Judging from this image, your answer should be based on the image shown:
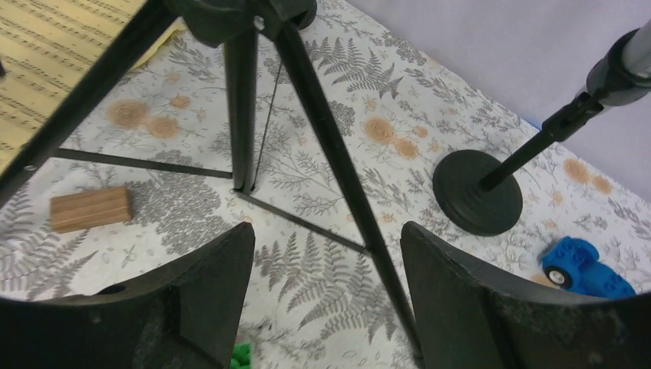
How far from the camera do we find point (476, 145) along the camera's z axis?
1.461ft

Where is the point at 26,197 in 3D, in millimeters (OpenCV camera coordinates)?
(-274, 9, 297)

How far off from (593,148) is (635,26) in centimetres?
17.0

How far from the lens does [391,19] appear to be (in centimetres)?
51.1

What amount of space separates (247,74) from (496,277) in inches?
6.17

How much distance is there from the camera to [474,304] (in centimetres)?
7.4

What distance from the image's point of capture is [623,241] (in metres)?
0.423

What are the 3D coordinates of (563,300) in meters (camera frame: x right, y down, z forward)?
(0.043, 0.021, 0.060)

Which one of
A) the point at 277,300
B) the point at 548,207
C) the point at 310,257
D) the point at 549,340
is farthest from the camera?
the point at 548,207

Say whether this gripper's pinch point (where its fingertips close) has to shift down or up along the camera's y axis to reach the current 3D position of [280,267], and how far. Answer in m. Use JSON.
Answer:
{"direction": "down", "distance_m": 0.057}

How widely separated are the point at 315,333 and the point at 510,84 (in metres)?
0.430

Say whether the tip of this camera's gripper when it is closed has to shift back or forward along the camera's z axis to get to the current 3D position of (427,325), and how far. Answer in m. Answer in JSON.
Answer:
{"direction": "back", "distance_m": 0.041}

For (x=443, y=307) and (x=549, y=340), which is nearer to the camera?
(x=549, y=340)

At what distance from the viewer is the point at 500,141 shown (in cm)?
45.9

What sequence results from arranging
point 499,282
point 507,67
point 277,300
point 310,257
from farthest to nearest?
1. point 507,67
2. point 310,257
3. point 277,300
4. point 499,282

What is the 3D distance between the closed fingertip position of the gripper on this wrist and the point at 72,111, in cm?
14.8

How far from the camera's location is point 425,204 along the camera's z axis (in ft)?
1.263

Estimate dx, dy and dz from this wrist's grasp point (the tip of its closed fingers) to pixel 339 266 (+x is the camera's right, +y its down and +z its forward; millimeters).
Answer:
(12, 59, 181)

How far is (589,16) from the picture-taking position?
37.1cm

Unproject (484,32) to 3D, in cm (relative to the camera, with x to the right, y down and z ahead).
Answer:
(21.1, -21.1, 44.7)

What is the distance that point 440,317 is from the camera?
0.097 m

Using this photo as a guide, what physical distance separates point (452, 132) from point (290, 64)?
35.0cm

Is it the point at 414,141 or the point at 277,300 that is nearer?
the point at 277,300

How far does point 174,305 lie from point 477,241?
1.207 ft

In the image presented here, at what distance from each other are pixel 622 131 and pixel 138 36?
0.550 metres

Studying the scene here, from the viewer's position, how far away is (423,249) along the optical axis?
0.113 metres
